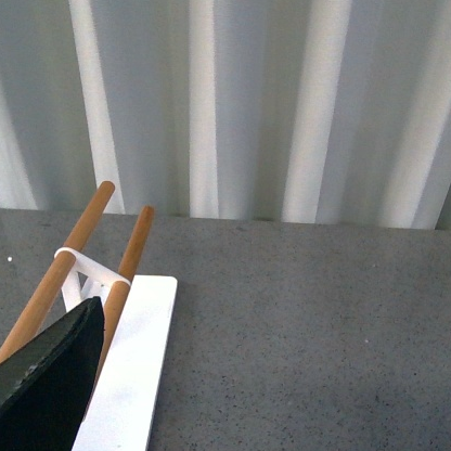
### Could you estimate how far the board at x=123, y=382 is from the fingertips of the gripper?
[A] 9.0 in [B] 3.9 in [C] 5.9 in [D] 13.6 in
D

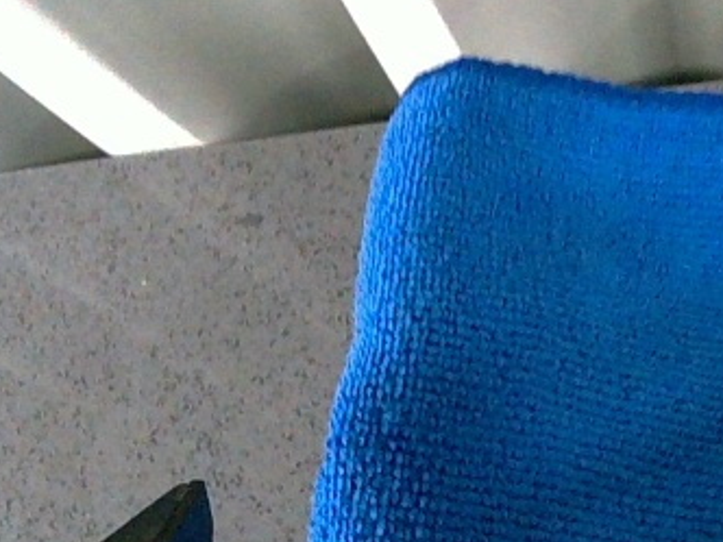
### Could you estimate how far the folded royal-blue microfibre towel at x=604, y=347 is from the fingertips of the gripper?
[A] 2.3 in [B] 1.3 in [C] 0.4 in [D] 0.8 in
A

